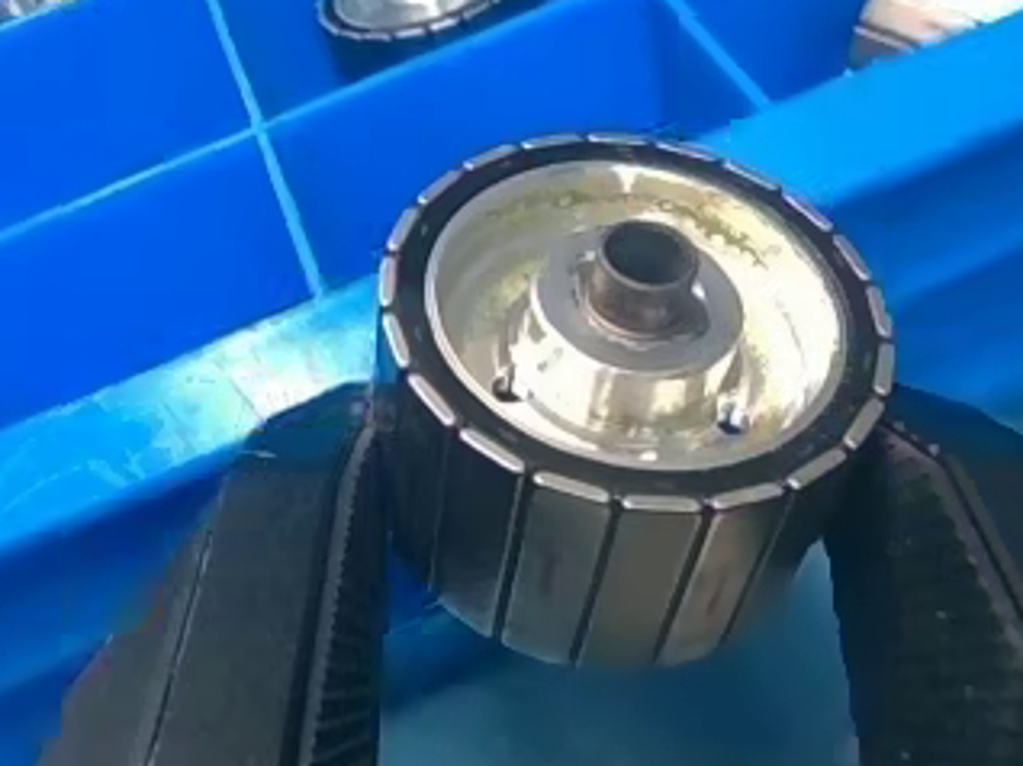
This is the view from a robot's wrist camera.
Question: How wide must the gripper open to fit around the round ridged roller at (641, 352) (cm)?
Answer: roughly 3 centimetres

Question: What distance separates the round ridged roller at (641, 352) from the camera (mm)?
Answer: roughly 85 millimetres

